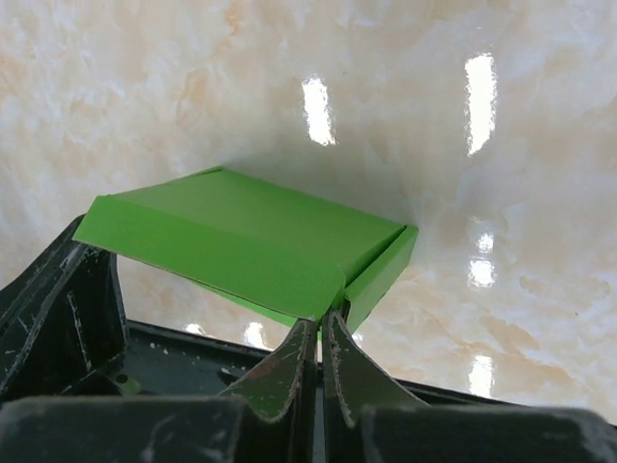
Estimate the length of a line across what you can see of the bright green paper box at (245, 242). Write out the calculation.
Actual size ~ 13.8 cm
Endpoints: (97, 197), (389, 287)
Size in pixels = sqrt((389 - 97)**2 + (287 - 197)**2) = 306 px
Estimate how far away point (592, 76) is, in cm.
15.5
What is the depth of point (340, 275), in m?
0.149
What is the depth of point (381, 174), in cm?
21.0
